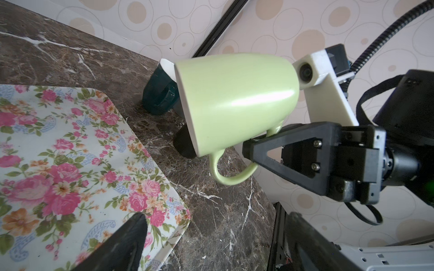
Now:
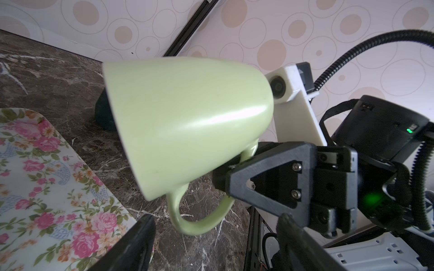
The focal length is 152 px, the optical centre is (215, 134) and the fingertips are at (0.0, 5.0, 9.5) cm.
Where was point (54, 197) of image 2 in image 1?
[115, 160]
